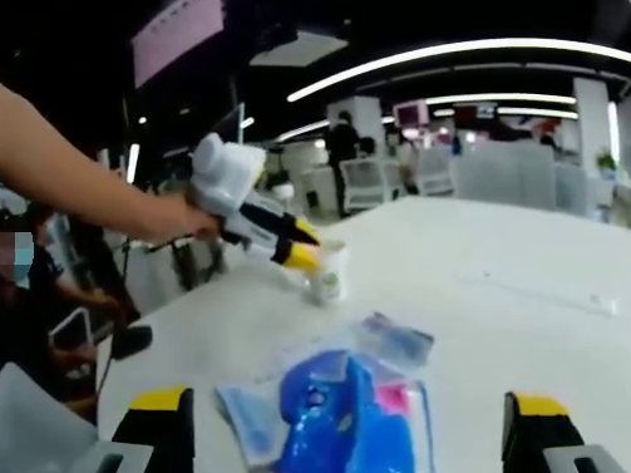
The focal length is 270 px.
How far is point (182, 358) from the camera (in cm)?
32.2
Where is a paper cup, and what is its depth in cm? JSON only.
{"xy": [328, 281], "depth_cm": 38.0}
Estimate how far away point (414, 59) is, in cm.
361.5
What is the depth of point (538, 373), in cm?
20.9
